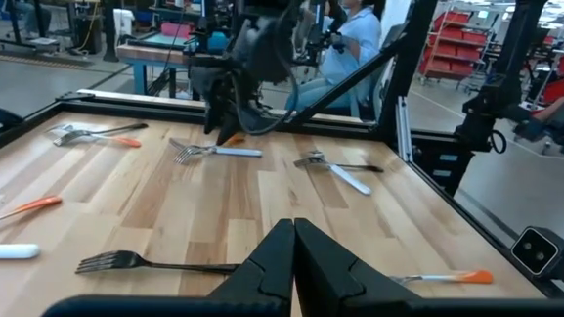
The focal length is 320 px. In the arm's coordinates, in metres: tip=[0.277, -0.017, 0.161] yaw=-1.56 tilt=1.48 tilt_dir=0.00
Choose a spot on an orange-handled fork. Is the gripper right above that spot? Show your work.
Orange-handled fork: pixel (53, 200)
Spot straight below the gripper: below the image
Gap right in the image ≈ -0.260 m
Gap up in the image ≈ 0.250 m
Image right, in the arm's axes = (cos(yaw), sin(yaw)) = (cos(-1.56), sin(-1.56)) = (0.011, -1.000)
Image up, in the arm's axes = (-sin(yaw), cos(yaw)) = (1.000, 0.011)
Move = gap right × image right + gap up × image up = -0.260 × (0.011, -1.000) + 0.250 × (1.000, 0.011) = (0.247, 0.263) m
Goal = tip + move = (0.277, -0.017) + (0.247, 0.263) = (0.524, 0.246) m
Distance to move = √(0.247² + 0.263²) = 0.361 m
Lined up (within 0.02 m)? 0.361 ≥ 0.02, so no
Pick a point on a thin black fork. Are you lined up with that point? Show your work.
Thin black fork: pixel (118, 259)
Spot straight below the gripper: below the image
Gap right in the image ≈ -0.141 m
Gap up in the image ≈ 0.159 m
Image right, in the arm's axes = (cos(yaw), sin(yaw)) = (cos(-1.56), sin(-1.56)) = (0.011, -1.000)
Image up, in the arm's axes = (-sin(yaw), cos(yaw)) = (1.000, 0.011)
Move = gap right × image right + gap up × image up = -0.141 × (0.011, -1.000) + 0.159 × (1.000, 0.011) = (0.157, 0.143) m
Goal = tip + move = (0.277, -0.017) + (0.157, 0.143) = (0.434, 0.126) m
Distance to move = √(0.157² + 0.143²) = 0.212 m
Lined up (within 0.02 m)? 0.212 ≥ 0.02, so no
